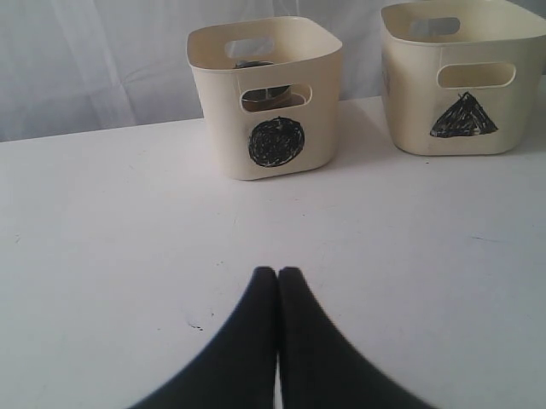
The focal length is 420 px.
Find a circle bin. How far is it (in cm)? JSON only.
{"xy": [288, 138], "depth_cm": 49.1}
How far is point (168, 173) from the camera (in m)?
0.564
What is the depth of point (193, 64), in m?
0.461
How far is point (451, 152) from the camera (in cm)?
51.6
